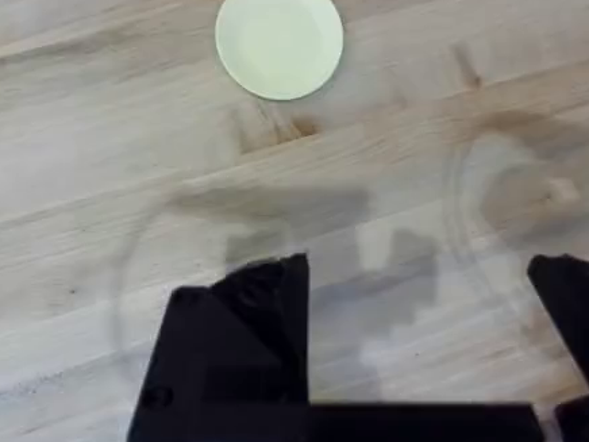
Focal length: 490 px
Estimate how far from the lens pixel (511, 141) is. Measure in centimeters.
47.0
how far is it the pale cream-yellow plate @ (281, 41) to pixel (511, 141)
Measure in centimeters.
23.7
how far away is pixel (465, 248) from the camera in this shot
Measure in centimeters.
46.5
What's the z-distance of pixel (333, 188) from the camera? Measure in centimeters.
45.6
